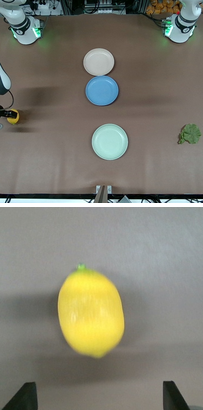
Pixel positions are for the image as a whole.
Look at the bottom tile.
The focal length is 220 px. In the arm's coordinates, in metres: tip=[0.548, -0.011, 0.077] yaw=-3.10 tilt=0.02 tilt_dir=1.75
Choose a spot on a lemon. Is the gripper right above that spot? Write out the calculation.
Lemon: at (91, 312)
Where the gripper would land: (103, 354)
Offset right in the picture ≈ -0.008 m
Offset up in the picture ≈ 0.051 m
Picture right, in the arm's axes = (cos(yaw), sin(yaw)) = (cos(-3.10), sin(-3.10)) = (-0.999, -0.042)
Picture up, in the arm's axes = (-sin(yaw), cos(yaw)) = (0.042, -0.999)
Move = offset right * picture right + offset up * picture up = -0.008 * (-0.999, -0.042) + 0.051 * (0.042, -0.999) = (0.010, -0.051) m
Target = tip + move = (0.548, -0.011) + (0.010, -0.051) = (0.558, -0.062) m
Distance to move = sqrt(0.010^2 + (-0.051)^2) = 0.052 m
Lined up (within 0.02 m)? 0.052 >= 0.02, so no
